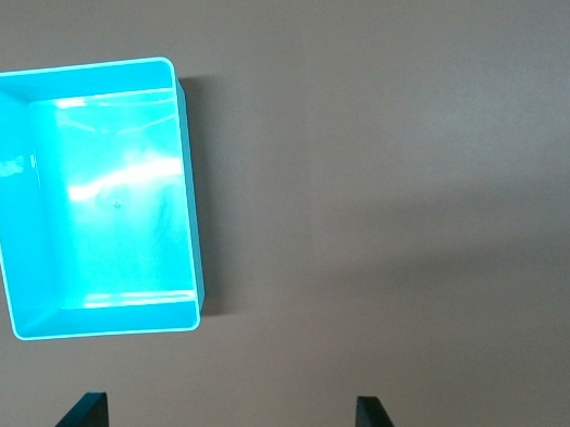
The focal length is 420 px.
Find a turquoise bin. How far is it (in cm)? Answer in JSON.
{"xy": [85, 148], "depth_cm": 58.4}
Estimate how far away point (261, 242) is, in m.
0.601
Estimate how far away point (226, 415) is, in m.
0.649
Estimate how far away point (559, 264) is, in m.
0.595
